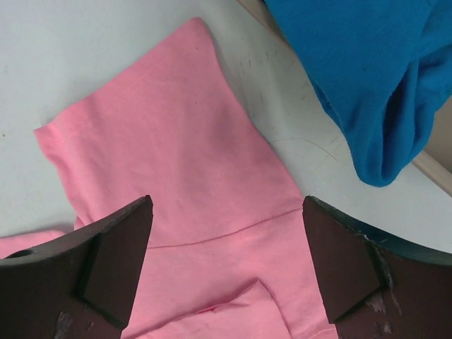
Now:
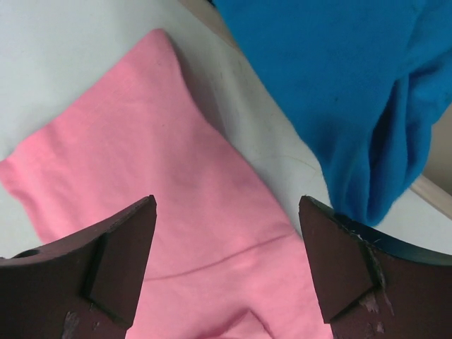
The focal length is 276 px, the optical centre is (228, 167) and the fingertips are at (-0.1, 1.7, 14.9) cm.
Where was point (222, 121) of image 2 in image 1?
[247, 104]
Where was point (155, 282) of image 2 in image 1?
[172, 249]
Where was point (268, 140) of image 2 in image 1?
[287, 123]
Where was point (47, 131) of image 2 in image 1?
[87, 103]
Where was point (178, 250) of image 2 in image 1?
[197, 219]
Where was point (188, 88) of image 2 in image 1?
[221, 71]
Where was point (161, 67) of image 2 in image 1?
[198, 51]
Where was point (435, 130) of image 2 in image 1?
[437, 116]
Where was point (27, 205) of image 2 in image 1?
[61, 170]
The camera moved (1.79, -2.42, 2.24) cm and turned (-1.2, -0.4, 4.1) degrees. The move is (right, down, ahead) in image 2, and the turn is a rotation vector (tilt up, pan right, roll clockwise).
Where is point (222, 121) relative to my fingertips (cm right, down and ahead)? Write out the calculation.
Same point in image 1: (247, 104)
Lens distortion: small
Without the rotation = (247, 104) rotated by (1.2, 0.4, -4.1) degrees = (244, 97)
Parallax in y = 97 − 121 = -24 px
Pixels from centre = 97 − 167 = -70 px
Depth = (focal length × move down − pixels from centre × move ahead) ÷ parallax = (276 × (-2.42) − (-70) × 2.24) ÷ (-24) = (-667.92 − (-156.8)) ÷ (-24) = -511.12 ÷ (-24) = 21.3 cm
Right of the camera = (x − centre x) × depth ÷ focal length = (222 − 228) × 21.3 ÷ 276 = -0.5 cm
Down from the camera = (y − centre y) × depth ÷ focal length = (121 − 167) × 21.3 ÷ 276 = -3.6 cm
From the fingertips = (right, down, depth) − fingertips = (-0.5, -3.6, 21.3) − (-0.1, 1.7, 14.9) = (-0.4, -5.3, 6.4) cm
If I closed now, would that point be between the fingertips? no
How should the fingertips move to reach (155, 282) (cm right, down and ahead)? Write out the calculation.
Same point in image 1: (172, 249)
Lens distortion: small
Without the rotation = (172, 249) rotated by (1.2, 0.4, -4.1) degrees = (180, 246)
Parallax in y = 246 − 282 = -36 px
Pixels from centre = 246 − 167 = 79 px
Depth = (focal length × move down − pixels from centre × move ahead) ÷ parallax = (276 × (-2.42) − 79 × 2.24) ÷ (-36) = (-667.92 − 176.96) ÷ (-36) = -844.88 ÷ (-36) = 23.5 cm
Right of the camera = (x − centre x) × depth ÷ focal length = (155 − 228) × 23.5 ÷ 276 = -6.2 cm
Down from the camera = (y − centre y) × depth ÷ focal length = (282 − 167) × 23.5 ÷ 276 = 9.8 cm
From the fingertips = (right, down, depth) − fingertips = (-6.2, 9.8, 23.5) − (-0.1, 1.7, 14.9) = (-6.1, 8.1, 8.6) cm
If I closed now, would that point be between the fingertips? no
